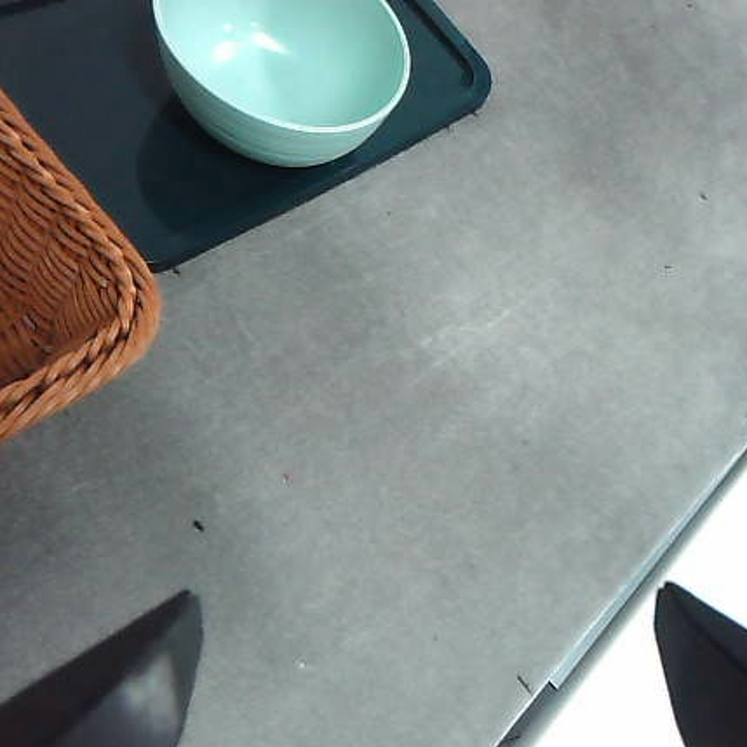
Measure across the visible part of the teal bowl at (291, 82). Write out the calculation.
True size ~ 11.0 cm
Opposite edges: (173, 83), (406, 83)
Size in pixels = 406 - 173 = 233 px
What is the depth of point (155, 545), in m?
0.321
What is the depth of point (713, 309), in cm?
49.0
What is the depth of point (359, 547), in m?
0.351
